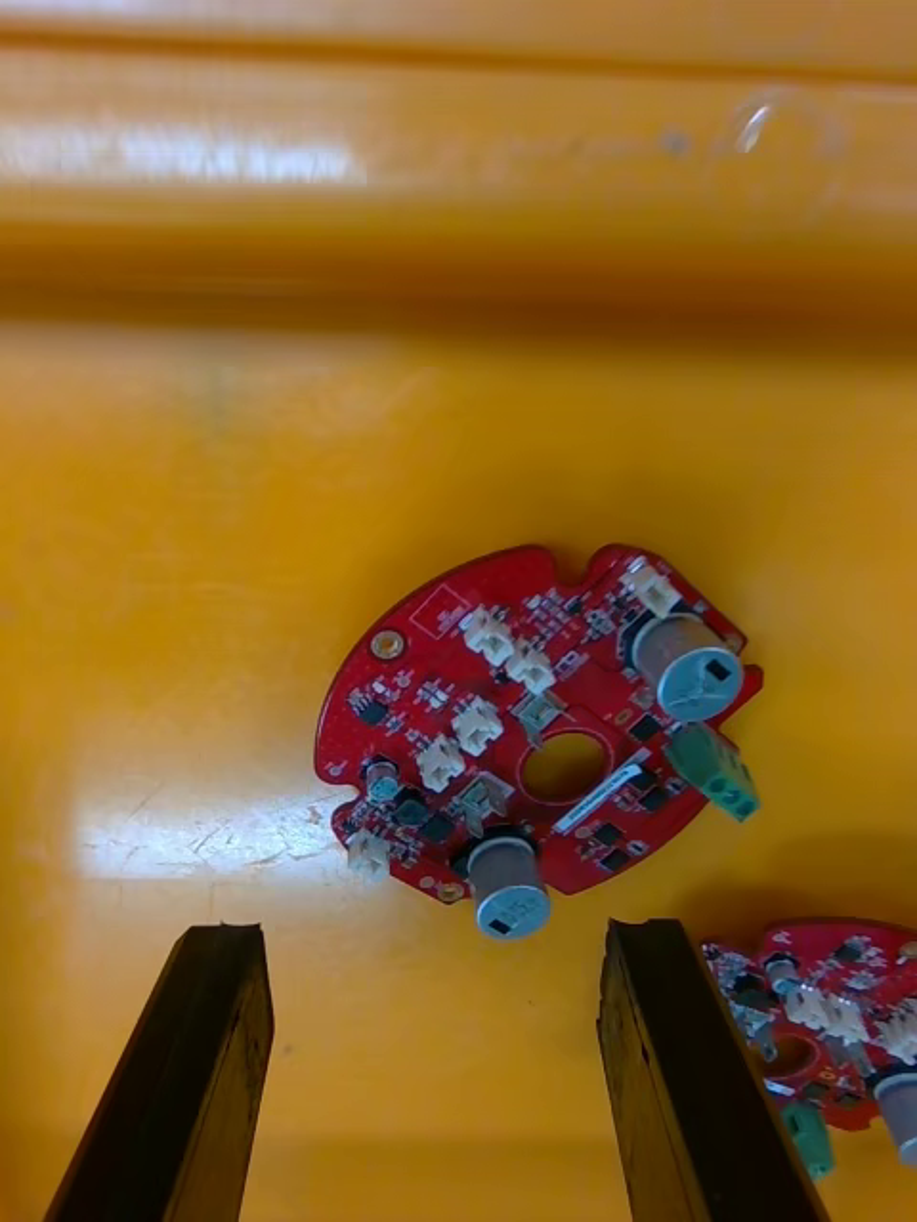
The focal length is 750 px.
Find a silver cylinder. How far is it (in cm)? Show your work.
Location: (507, 888)
Edges: (500, 837), (517, 938)
Span in pixels = √((517 - 500)² + (938 - 837)²) = 102 px
Real span ≈ 2.1 cm
Distance from the camera = focal length × real span / span in pixels = 750 × 2.1 / 102 = 15.4 cm
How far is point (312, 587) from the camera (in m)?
0.154
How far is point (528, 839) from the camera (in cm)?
16.8
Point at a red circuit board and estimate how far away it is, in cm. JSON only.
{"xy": [591, 634], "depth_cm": 14.7}
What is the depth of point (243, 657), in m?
0.159
